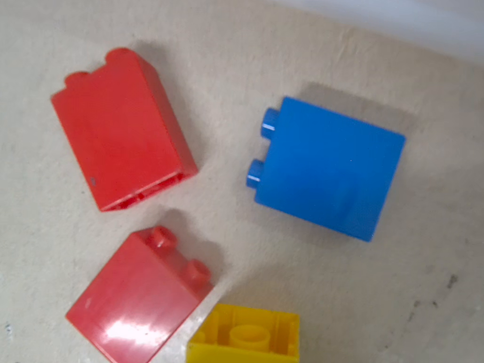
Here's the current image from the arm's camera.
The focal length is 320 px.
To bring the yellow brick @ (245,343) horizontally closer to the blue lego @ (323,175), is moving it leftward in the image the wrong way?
yes

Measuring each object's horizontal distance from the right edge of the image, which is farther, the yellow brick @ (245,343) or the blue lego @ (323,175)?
the yellow brick

